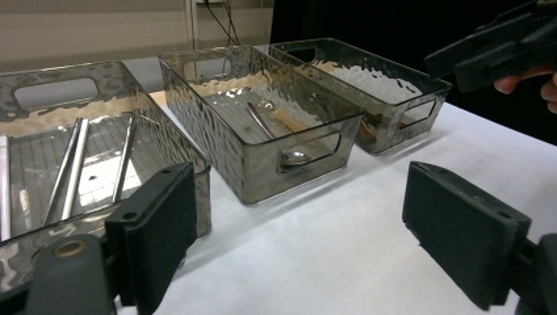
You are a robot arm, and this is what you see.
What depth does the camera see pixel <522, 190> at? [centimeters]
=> Its depth is about 35.2 cm.
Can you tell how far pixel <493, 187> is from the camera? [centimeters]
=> That's 35.3 cm.
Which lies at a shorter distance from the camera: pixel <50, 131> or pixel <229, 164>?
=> Going with pixel <229, 164>.
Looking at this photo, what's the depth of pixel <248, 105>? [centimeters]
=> About 45.7 cm from the camera.
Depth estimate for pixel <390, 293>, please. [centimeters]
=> 22.9 cm from the camera.
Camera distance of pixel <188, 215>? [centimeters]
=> The depth is 8.5 cm.
